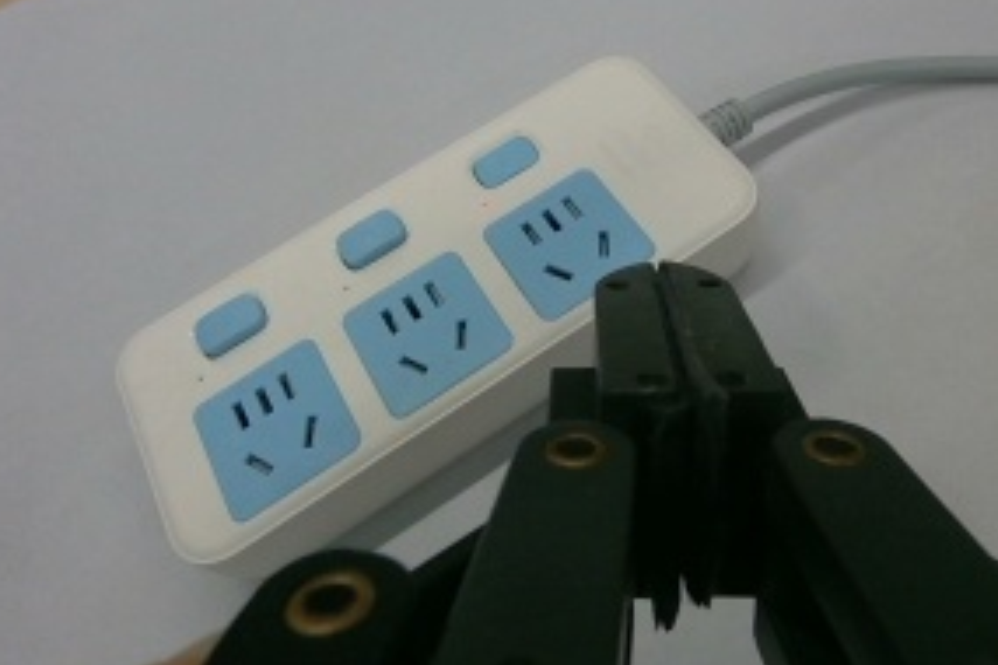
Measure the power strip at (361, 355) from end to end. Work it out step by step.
True size ~ 16.5 cm
Opposite edges: (154, 487), (713, 134)
Apparent size = sqrt((713 - 154)**2 + (487 - 134)**2) = 661 px
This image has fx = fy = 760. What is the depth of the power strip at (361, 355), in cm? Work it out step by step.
Distance from the camera = focal length * true size / apparent size = 760 * 16.5 / 661 = 19.0 cm
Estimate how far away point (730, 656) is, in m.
0.175
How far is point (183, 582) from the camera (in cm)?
19.6
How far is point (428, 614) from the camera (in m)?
0.061
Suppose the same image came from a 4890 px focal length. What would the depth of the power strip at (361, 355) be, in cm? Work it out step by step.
Distance from the camera = focal length * true size / apparent size = 4890 * 16.5 / 661 = 122.1 cm
